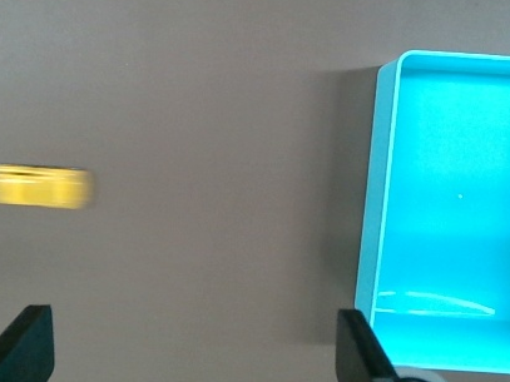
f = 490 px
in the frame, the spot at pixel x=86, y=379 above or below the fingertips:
below
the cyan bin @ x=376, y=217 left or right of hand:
right
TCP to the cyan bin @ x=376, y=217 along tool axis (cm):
34
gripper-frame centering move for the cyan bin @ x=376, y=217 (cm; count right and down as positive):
17, 6
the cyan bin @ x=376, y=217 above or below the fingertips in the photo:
above
